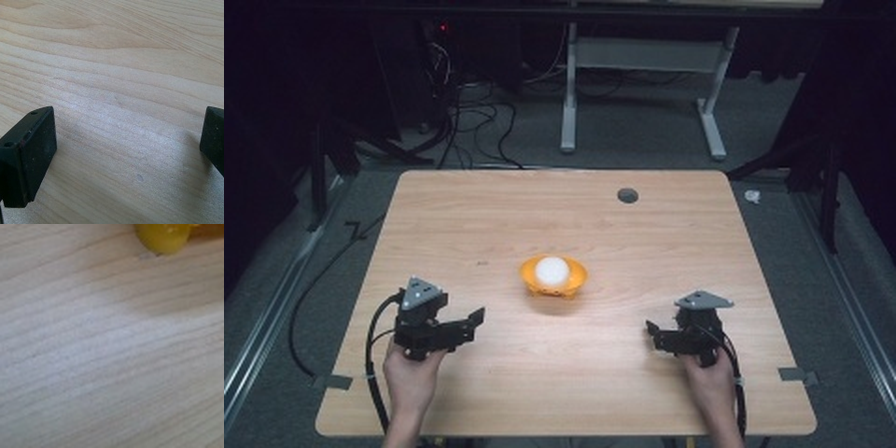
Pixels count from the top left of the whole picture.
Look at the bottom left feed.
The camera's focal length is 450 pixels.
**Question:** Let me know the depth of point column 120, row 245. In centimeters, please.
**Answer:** Roughly 24.6 cm from the viewpoint.

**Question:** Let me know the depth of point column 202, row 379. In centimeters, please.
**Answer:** Roughly 21.8 cm from the viewpoint.

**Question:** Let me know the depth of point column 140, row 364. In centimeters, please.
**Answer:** Roughly 21.3 cm from the viewpoint.

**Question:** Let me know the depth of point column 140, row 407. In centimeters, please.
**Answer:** Roughly 20.3 cm from the viewpoint.

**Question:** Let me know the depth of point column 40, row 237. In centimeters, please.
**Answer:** Roughly 23.5 cm from the viewpoint.

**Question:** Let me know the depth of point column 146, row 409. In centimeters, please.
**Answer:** Roughly 20.3 cm from the viewpoint.

